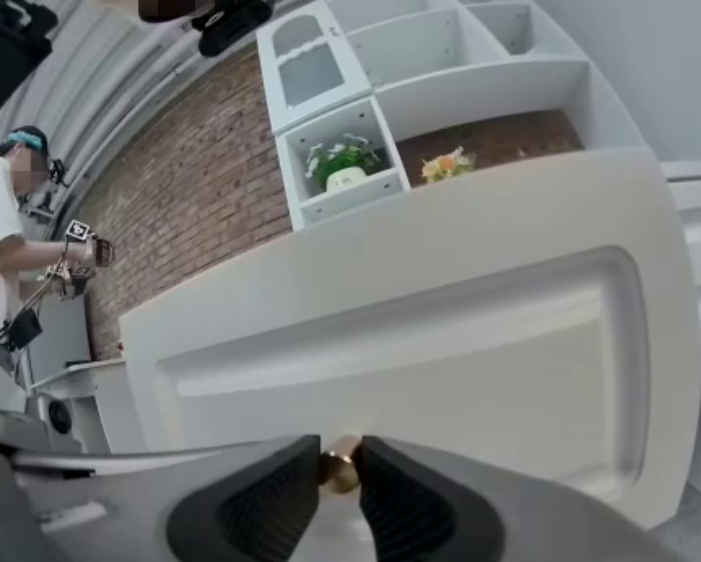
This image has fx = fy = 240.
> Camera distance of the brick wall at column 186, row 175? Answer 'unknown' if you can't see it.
46.5 inches
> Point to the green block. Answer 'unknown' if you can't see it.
unknown
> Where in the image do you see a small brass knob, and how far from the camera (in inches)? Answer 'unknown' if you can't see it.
column 339, row 469, 3.3 inches
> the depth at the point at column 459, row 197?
4.1 inches
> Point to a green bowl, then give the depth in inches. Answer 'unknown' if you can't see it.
unknown
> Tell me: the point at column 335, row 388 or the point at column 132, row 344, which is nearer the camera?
the point at column 335, row 388
